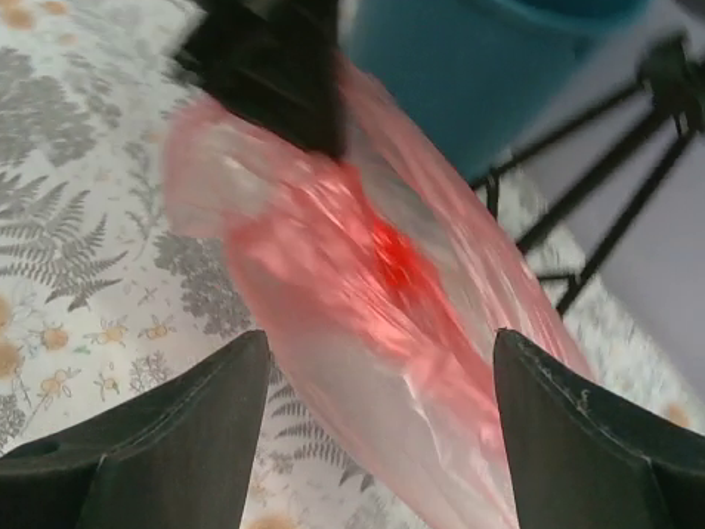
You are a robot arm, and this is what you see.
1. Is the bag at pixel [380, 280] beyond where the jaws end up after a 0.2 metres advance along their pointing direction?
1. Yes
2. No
2. No
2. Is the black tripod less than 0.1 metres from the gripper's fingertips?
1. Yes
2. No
2. No
